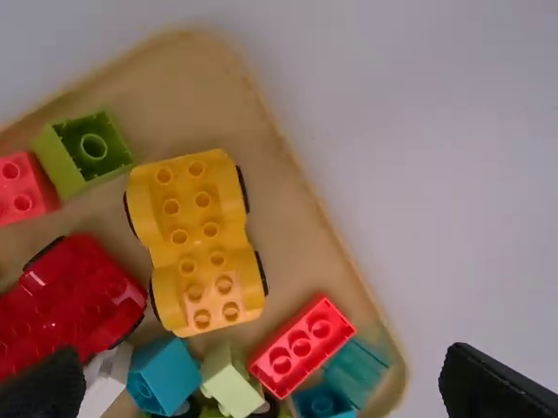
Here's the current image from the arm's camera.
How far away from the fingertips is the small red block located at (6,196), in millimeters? The fingertips are 167 millimeters from the small red block located at (6,196).
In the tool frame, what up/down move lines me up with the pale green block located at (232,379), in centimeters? The gripper's vertical error to the pale green block located at (232,379), expressed in its own frame, is 9.1 centimeters down.
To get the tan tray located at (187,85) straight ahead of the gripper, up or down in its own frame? For pointing at the tan tray located at (187,85), the required vertical shift in gripper coordinates is up.
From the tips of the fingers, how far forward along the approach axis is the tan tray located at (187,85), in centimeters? That'd be 14.7 centimeters.
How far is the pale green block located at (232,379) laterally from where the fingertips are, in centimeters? 1.7 centimeters left, more or less.
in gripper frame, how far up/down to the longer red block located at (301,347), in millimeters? In the tool frame, the vertical correction needed to align with the longer red block located at (301,347) is 92 millimeters down.
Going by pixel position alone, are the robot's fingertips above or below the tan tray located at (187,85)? In the photo, the robot's fingertips are below the tan tray located at (187,85).
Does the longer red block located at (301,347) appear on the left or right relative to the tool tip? Looks like right.
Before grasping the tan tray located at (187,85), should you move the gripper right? no
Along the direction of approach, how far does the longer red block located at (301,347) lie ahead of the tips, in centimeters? 10.4 centimeters ahead.
